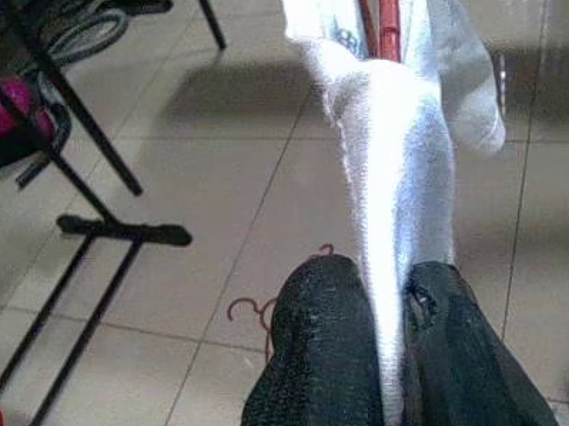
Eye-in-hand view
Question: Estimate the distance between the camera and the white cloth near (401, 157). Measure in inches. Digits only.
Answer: 3.3

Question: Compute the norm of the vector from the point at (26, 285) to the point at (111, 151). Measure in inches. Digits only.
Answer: 13.9

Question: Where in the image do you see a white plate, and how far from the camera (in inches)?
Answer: Not in frame

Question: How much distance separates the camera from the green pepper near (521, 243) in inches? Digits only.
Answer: Green pepper not found

